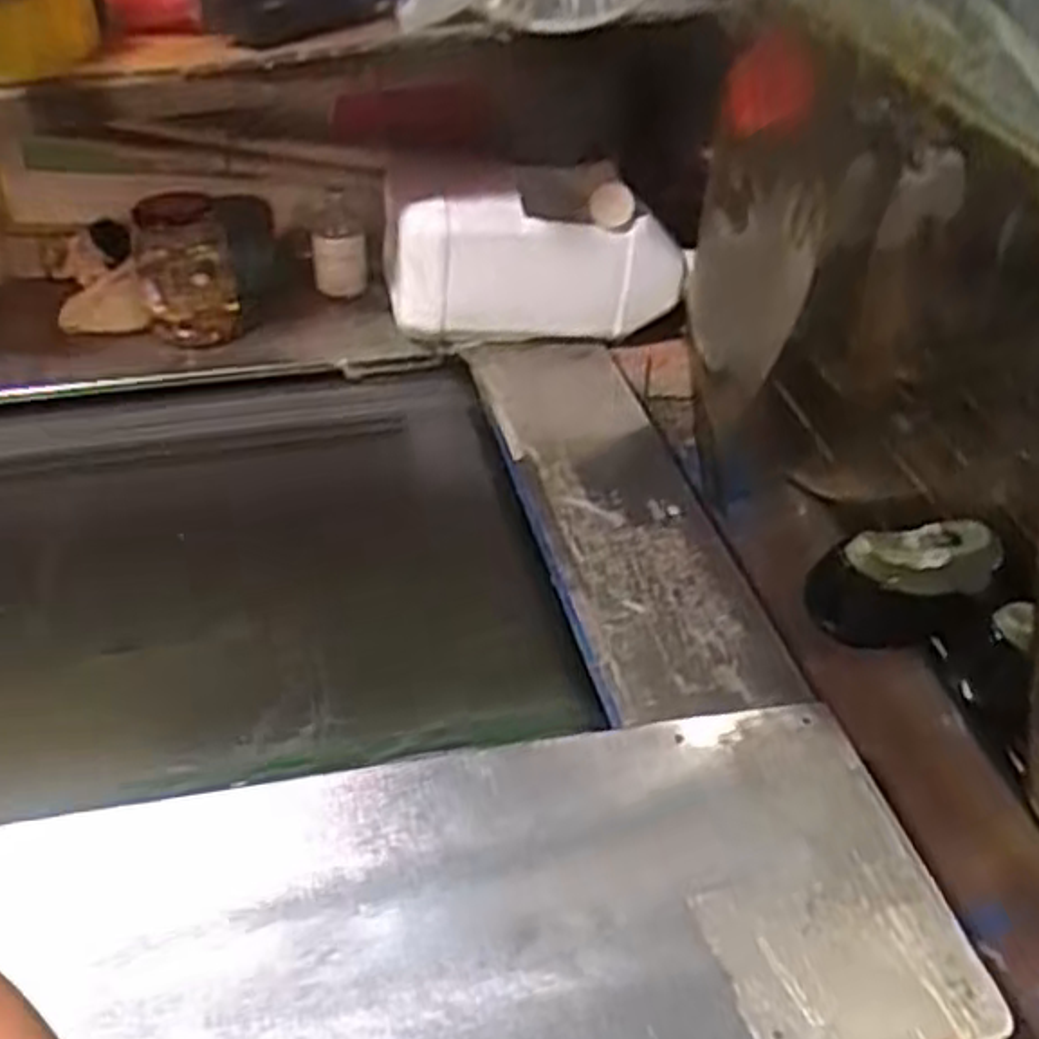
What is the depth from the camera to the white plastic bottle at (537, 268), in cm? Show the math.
Edge pixels: (391, 268), (686, 268)
Real span across the view ≈ 27.5 cm
Apparent span = 686 - 391 = 295 px
Focal length ≈ 1050 px
Depth = focal length · real span / apparent span = 1050 · 27.5 / 295 = 97.9 cm
